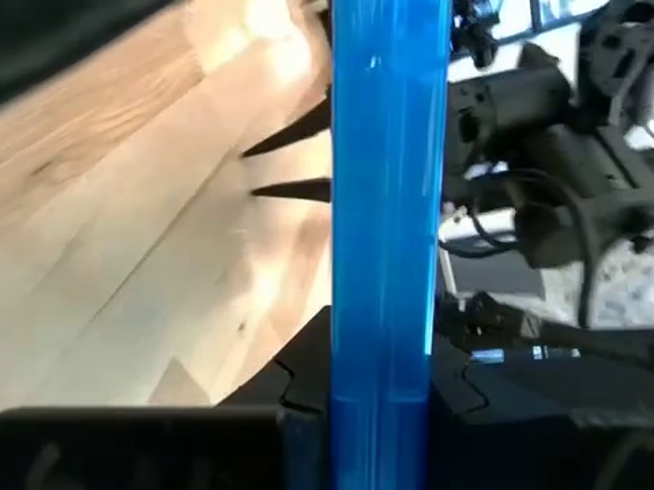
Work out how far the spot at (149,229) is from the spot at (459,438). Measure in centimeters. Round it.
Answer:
18
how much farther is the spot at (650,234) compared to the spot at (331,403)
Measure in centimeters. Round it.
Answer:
19
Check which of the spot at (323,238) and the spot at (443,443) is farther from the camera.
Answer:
spot at (323,238)
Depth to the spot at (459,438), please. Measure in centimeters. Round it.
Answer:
6
